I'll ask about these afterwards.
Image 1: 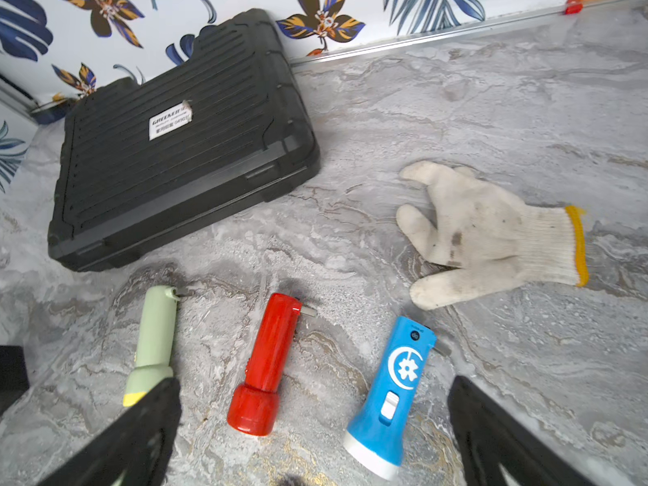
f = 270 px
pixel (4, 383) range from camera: 345 millimeters
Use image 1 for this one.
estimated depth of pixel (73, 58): 533 millimeters
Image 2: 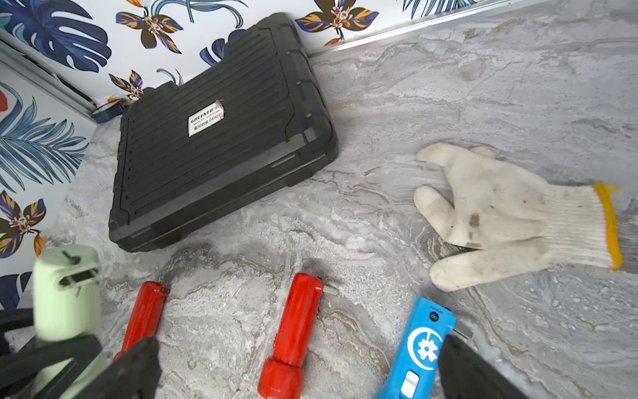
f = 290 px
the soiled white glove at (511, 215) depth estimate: 298 millimeters
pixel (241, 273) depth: 401 millimeters
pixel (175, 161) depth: 424 millimeters
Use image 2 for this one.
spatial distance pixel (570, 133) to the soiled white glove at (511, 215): 124 millimeters
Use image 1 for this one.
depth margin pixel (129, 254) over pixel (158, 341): 62 millimeters
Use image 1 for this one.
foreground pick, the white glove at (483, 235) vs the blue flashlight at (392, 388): the blue flashlight
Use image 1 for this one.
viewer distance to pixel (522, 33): 382 millimeters
